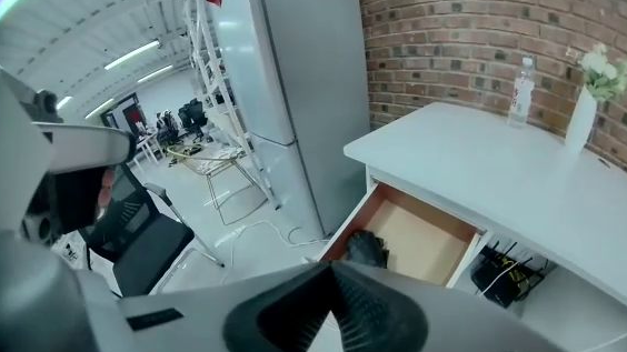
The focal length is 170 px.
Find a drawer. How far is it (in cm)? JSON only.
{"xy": [424, 240], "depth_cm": 40.8}
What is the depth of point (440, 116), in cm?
50.7
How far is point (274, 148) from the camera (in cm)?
71.4
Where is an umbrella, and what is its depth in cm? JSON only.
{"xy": [369, 247], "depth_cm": 40.5}
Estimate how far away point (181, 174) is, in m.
2.122
